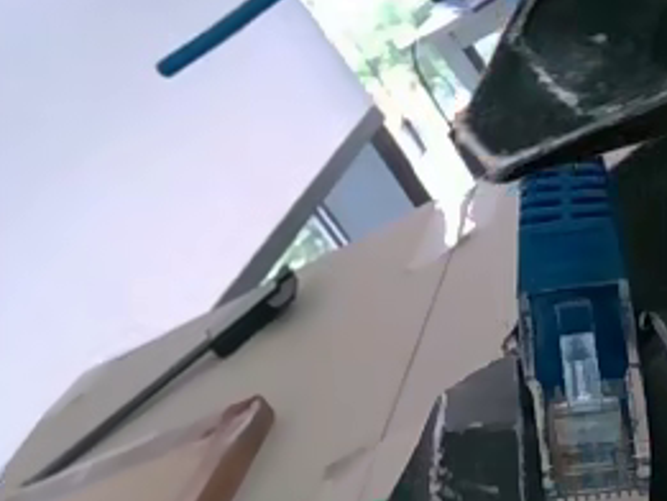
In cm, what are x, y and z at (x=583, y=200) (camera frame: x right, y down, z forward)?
(2.6, -0.5, 10.2)

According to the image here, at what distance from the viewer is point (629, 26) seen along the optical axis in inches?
3.10

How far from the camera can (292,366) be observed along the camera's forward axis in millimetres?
571

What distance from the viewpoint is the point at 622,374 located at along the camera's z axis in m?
0.087

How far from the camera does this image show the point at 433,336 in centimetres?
48.1

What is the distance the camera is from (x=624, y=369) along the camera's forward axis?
87mm

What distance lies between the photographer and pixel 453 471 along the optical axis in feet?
0.239

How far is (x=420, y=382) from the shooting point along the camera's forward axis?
44.8cm

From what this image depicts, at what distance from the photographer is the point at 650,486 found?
0.082 m

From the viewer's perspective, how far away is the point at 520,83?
3.30 inches
